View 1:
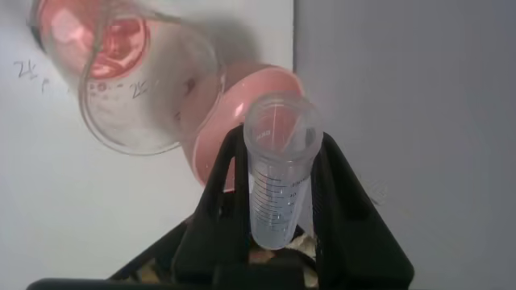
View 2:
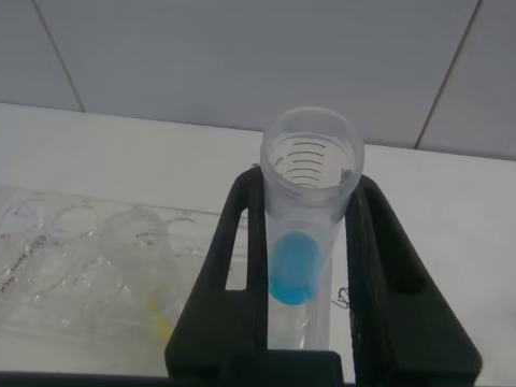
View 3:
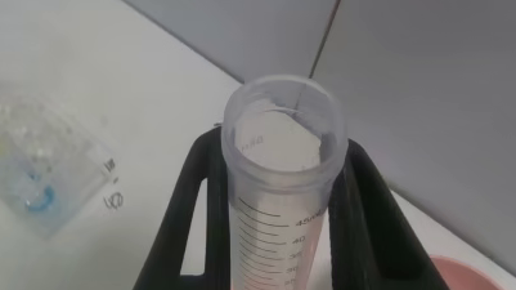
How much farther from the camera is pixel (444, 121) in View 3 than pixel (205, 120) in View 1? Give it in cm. 12.6 cm
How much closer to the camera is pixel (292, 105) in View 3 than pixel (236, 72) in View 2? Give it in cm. 23.9 cm
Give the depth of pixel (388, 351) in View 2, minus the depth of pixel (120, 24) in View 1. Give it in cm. -13.3 cm
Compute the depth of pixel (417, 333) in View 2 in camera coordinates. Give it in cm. 6.8 cm
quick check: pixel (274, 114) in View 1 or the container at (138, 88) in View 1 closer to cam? Pixel (274, 114) in View 1
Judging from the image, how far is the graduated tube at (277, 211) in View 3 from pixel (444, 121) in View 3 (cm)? 27.1 cm
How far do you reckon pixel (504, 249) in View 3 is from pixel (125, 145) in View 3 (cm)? 38.8 cm
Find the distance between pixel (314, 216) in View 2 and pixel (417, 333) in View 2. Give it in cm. 4.9 cm
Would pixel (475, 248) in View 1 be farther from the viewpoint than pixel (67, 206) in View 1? Yes
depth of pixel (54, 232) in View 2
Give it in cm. 32.3 cm
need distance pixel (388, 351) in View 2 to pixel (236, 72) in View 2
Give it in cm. 33.7 cm
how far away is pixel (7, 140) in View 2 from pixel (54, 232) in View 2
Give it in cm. 16.6 cm
